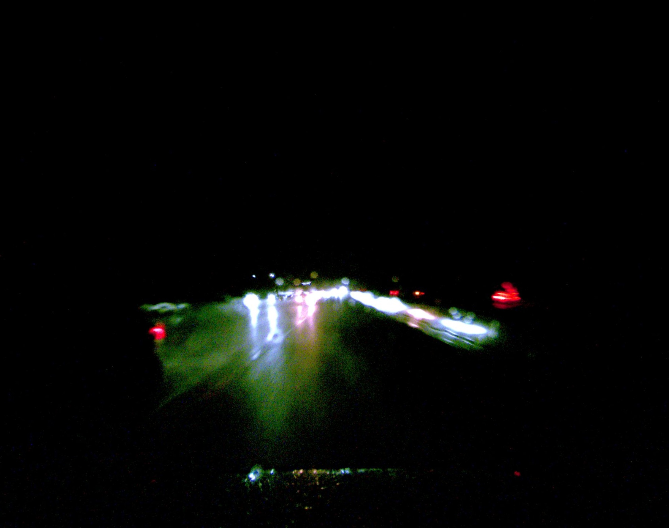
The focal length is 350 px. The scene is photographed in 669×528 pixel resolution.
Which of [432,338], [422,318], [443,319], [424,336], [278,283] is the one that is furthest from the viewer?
[278,283]

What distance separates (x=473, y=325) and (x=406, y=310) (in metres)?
7.43

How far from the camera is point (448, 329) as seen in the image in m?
9.28

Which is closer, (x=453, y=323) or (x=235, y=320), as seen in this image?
(x=453, y=323)

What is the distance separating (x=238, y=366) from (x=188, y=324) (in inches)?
474

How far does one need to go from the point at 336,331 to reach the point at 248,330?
13.6ft

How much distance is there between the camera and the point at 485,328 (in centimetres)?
712

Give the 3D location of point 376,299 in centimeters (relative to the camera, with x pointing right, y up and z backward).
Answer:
(331, -275, -2704)

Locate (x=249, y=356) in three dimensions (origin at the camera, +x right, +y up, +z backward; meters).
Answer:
(-2.21, -2.38, -8.81)

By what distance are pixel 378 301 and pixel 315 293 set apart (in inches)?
524

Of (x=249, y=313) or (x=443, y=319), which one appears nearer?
(x=443, y=319)

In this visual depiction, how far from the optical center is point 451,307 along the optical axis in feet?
52.8

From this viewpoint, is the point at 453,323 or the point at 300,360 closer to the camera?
the point at 300,360

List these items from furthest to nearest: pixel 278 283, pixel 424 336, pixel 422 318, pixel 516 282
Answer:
pixel 516 282, pixel 278 283, pixel 422 318, pixel 424 336

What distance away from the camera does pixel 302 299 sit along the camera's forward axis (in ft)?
120

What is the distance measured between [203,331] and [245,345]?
17.2 feet

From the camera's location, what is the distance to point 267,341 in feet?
33.3

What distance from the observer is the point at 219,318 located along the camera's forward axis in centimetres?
2183

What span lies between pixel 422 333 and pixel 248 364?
6.35 meters

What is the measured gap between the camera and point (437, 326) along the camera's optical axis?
34.0 ft

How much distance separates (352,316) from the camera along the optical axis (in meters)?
20.0

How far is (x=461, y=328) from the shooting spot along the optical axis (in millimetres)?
8486

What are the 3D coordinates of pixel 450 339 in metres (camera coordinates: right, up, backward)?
(3.07, -1.99, -9.02)
